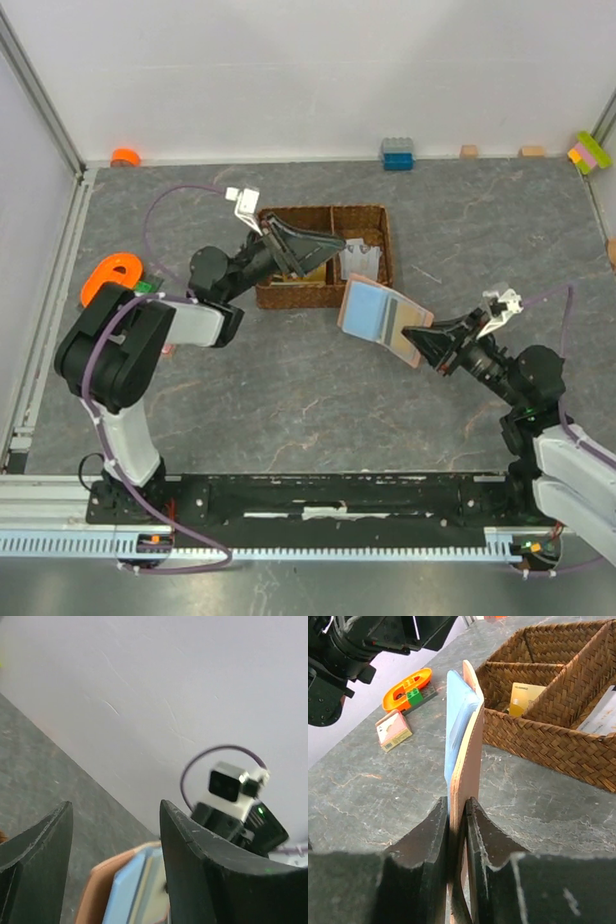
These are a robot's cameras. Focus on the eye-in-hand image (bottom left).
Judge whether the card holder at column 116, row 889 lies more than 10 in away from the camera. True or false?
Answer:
false
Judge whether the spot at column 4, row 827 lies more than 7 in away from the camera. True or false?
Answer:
true
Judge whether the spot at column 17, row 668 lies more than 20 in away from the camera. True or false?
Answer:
true
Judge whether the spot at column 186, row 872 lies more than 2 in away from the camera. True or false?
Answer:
true
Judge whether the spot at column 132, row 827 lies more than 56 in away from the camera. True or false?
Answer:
false
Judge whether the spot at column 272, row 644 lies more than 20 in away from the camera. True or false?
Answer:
true
